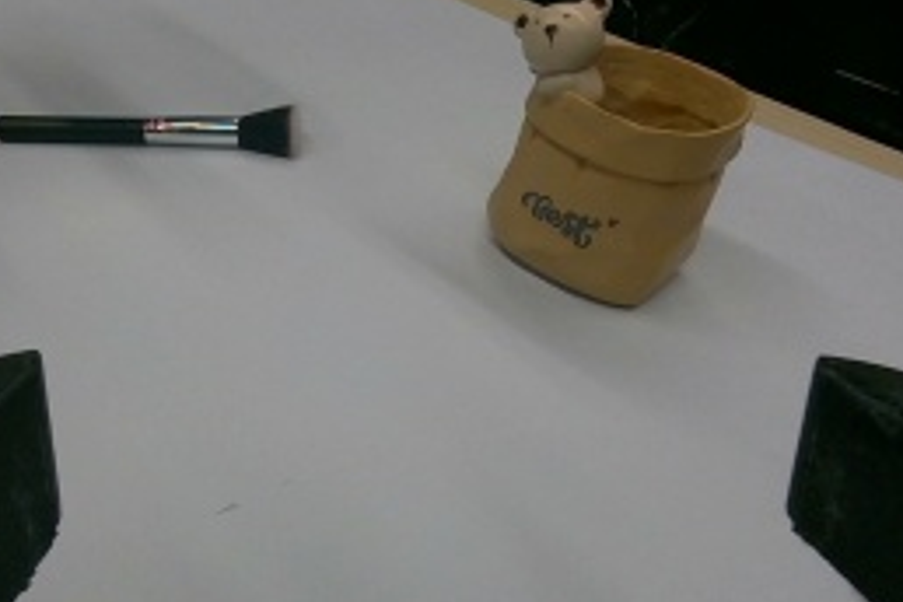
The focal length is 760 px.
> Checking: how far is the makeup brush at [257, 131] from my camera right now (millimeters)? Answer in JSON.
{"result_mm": 369}
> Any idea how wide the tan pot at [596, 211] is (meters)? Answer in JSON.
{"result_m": 0.072}
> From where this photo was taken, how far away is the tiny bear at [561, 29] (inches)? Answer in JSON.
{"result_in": 10.1}
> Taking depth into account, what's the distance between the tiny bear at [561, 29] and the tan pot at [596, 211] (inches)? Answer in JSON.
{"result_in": 2.5}
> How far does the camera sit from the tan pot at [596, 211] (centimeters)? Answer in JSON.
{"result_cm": 27.6}
